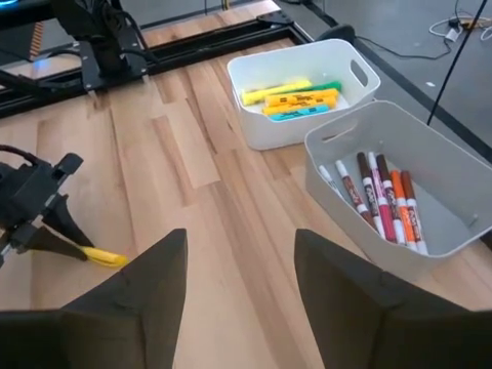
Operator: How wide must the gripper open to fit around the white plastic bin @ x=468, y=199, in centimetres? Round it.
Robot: 20 centimetres
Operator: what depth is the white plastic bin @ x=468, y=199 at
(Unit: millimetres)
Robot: 375 millimetres
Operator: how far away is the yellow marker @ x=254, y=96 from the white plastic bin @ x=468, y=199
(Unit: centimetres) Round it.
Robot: 33 centimetres
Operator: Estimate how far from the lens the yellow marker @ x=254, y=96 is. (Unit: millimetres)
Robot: 554 millimetres
